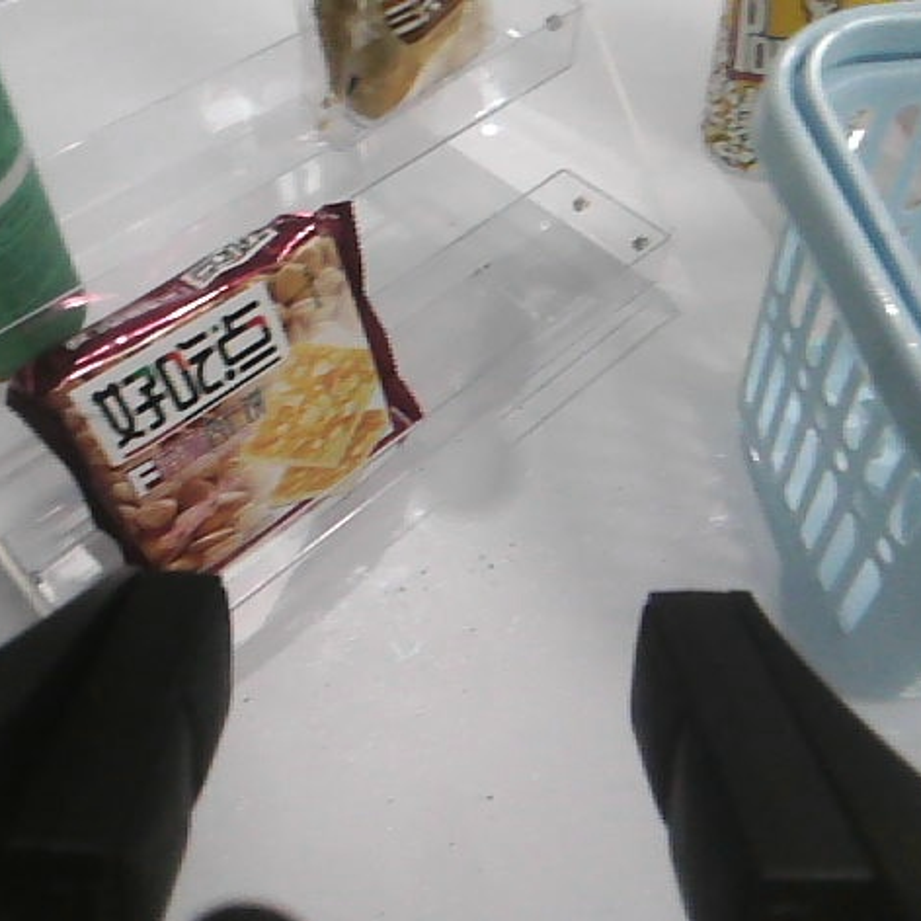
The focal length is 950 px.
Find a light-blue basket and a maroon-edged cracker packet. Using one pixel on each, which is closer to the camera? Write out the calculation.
Light-blue basket: pixel (908, 381), depth ≈ 25.6 cm
Maroon-edged cracker packet: pixel (233, 399), depth ≈ 36.8 cm
Comparison: 25.6 < 36.8
Closer: light-blue basket
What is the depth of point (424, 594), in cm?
41.8
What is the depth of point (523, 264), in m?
0.539
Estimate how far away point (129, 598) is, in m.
0.106
